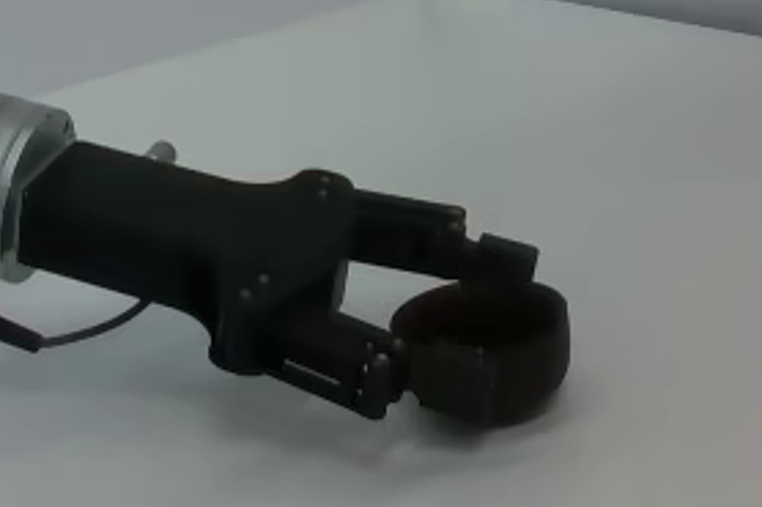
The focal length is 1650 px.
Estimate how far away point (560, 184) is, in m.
0.655
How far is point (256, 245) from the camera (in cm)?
47.8
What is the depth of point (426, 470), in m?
0.458
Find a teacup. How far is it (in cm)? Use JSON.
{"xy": [489, 349], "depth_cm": 47.1}
